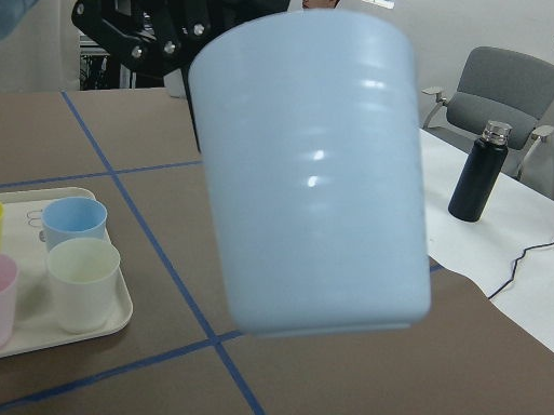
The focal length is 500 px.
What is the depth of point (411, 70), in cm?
16.8
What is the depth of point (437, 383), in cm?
56.7
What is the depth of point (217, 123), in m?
0.16
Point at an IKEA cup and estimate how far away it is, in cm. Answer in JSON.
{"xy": [306, 95], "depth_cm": 14.9}
